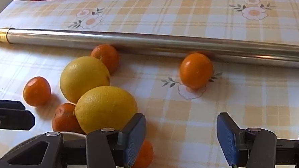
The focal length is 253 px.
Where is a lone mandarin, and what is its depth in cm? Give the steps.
Pixel: (195, 70)
Endpoints: (184, 85), (206, 56)
Apparent size = √((206 - 184)² + (85 - 56)²) = 36 px
Real size ≈ 4.0 cm
Depth = focal length × real size / apparent size = 253 × 4.0 / 36 = 28.1 cm
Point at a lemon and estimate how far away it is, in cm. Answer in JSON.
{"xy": [105, 109], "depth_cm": 22.0}
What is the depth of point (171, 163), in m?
0.225
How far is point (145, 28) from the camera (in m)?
0.376
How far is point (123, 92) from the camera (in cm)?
23.5
